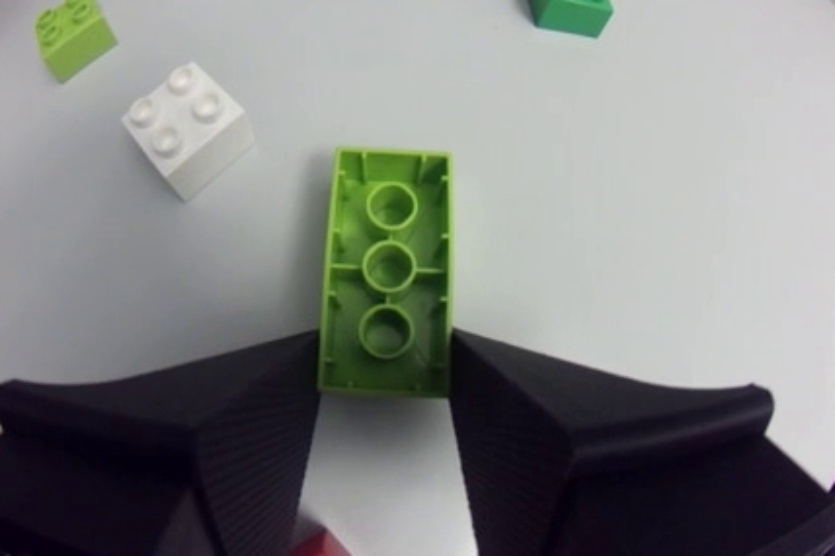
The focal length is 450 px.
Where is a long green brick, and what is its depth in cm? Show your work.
Location: (389, 227)
Edges: (383, 393), (388, 151)
Apparent span = √((388 - 383)² + (393 - 151)²) = 242 px
Actual span ≈ 6.3 cm
Distance from the camera = focal length · actual span / apparent span = 450 · 6.3 / 242 = 11.7 cm
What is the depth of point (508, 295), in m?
0.13
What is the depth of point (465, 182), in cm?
14.3
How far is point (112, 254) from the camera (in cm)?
12.5
